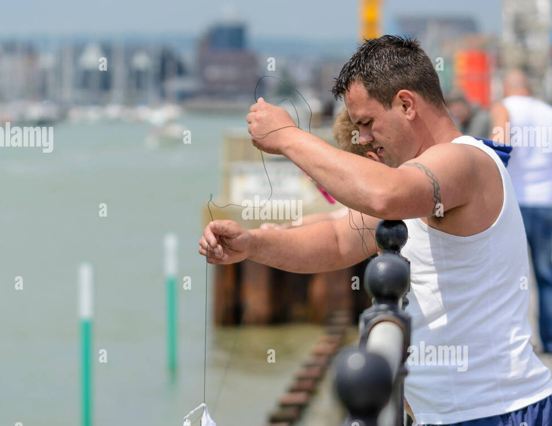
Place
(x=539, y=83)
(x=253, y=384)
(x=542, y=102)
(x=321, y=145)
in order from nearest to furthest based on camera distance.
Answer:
(x=321, y=145)
(x=542, y=102)
(x=253, y=384)
(x=539, y=83)

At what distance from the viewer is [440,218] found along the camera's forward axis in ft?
7.15

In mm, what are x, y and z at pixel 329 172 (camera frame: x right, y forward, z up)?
(117, 2005, 90)

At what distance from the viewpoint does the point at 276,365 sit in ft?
44.2

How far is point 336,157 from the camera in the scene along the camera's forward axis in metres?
2.00

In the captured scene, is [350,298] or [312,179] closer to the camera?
[312,179]

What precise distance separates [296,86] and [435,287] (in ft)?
2.29

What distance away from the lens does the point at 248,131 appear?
2179 mm

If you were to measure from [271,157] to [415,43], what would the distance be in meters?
9.83

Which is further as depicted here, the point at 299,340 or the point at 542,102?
the point at 299,340

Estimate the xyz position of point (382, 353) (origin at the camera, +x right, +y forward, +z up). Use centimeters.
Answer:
(19, 162, -25)

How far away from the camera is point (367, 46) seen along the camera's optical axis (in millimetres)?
2186

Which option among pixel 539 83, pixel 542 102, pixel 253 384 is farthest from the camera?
pixel 539 83

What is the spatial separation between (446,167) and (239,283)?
1212 centimetres

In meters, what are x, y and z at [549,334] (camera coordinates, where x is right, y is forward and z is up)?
(1.99, 6.65, -0.88)

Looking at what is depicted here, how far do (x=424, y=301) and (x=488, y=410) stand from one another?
1.02 ft

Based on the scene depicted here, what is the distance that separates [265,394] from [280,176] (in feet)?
10.0

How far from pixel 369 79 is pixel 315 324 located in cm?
1216

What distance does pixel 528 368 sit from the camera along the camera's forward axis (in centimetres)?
228

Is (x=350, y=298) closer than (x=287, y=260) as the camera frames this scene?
No

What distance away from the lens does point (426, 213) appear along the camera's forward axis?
2045mm

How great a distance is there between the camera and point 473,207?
7.07ft

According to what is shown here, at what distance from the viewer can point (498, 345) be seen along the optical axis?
224cm
